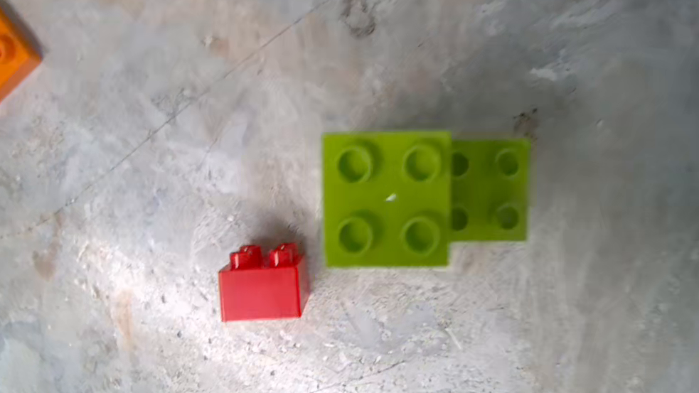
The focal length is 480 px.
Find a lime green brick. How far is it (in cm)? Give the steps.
Position in the image: (385, 171)
Endpoints: (323, 200), (450, 198)
Apparent span = √((450 - 323)² + (200 - 198)²) = 127 px
True span ≈ 3.8 cm
Distance from the camera = focal length × true span / apparent span = 480 × 3.8 / 127 = 14.4 cm
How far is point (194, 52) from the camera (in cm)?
20.9
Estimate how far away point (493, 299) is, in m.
0.221
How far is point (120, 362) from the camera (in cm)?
22.5
